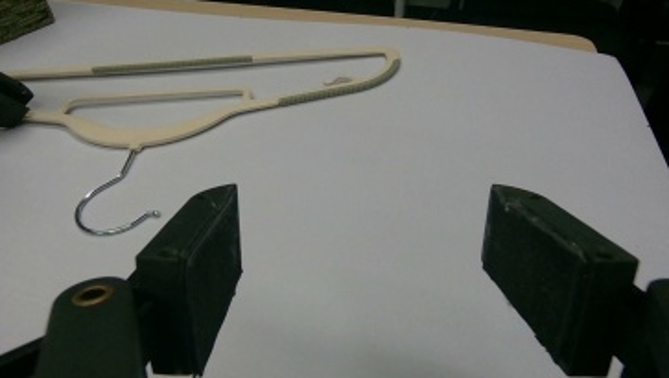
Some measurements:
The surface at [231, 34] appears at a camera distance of 424 mm.
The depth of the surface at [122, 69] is 363 mm.
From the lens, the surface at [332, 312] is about 183 mm away.
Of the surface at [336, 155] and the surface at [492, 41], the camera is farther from the surface at [492, 41].
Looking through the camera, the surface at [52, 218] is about 230 mm away.
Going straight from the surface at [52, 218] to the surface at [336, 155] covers 175 mm.
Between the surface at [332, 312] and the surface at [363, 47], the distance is 280 mm.
